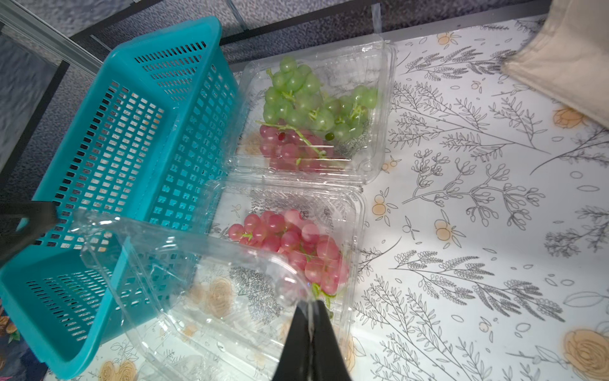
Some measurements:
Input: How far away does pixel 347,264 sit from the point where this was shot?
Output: About 8.3 in from the camera.
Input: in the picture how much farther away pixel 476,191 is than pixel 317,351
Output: 4.8 in more distance.
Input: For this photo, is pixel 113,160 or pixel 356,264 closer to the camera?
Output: That would be pixel 356,264.
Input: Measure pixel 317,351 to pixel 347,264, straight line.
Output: Roughly 5.8 in in a straight line.
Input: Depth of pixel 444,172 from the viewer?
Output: Close to 8.0 in.
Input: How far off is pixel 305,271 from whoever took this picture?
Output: It's roughly 7.7 in from the lens.
